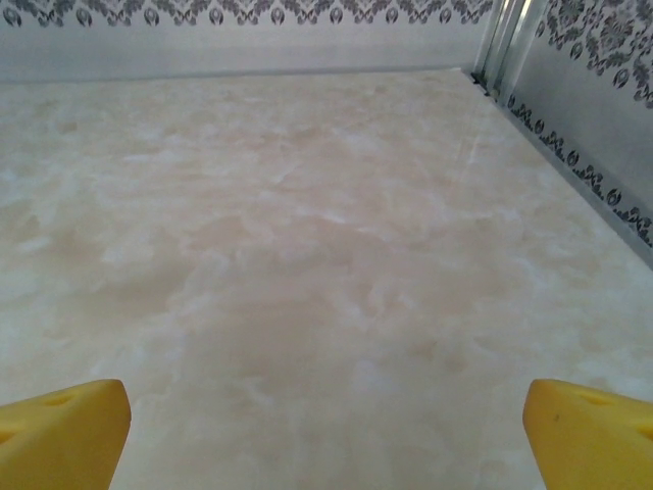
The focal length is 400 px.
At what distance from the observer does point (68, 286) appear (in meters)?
0.209

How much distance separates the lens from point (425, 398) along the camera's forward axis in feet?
0.580

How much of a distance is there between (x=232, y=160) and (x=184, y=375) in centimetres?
16.7

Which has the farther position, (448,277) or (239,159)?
(239,159)

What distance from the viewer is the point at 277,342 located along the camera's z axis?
193mm

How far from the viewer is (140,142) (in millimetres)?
304

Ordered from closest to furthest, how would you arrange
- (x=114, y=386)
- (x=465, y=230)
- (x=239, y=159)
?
(x=114, y=386) < (x=465, y=230) < (x=239, y=159)

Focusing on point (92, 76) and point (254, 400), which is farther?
point (92, 76)

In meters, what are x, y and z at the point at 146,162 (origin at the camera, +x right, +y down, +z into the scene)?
(-0.129, -0.062, 0.286)

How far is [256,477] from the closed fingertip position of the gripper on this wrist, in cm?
8.3

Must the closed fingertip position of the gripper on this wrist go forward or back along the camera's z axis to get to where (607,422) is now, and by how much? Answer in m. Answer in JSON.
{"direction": "back", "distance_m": 0.024}

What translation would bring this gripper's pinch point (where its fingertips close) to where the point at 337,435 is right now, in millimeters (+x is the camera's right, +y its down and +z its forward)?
(4, 41, 71)

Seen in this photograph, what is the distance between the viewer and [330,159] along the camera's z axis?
30.0cm

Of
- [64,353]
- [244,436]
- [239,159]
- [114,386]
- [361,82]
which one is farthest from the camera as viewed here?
[361,82]

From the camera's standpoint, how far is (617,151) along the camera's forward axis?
13.33 inches

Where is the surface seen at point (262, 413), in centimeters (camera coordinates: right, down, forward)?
(-2.7, 6.9, 16.9)

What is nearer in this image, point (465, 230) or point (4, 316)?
point (4, 316)

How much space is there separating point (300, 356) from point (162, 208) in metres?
0.136

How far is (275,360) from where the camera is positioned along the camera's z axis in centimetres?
18.6

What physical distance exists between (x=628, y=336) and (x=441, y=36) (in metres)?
0.366

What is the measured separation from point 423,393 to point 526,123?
1.248 ft

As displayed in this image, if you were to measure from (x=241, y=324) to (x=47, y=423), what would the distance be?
13.0 cm

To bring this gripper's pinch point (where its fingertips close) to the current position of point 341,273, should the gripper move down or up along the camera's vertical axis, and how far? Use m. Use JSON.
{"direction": "up", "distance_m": 0.022}

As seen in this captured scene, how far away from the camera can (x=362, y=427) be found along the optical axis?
0.549 feet

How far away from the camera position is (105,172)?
0.909 ft

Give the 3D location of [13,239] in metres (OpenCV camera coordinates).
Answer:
(-0.181, -0.006, 0.229)

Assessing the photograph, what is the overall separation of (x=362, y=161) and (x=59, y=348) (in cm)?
22.1
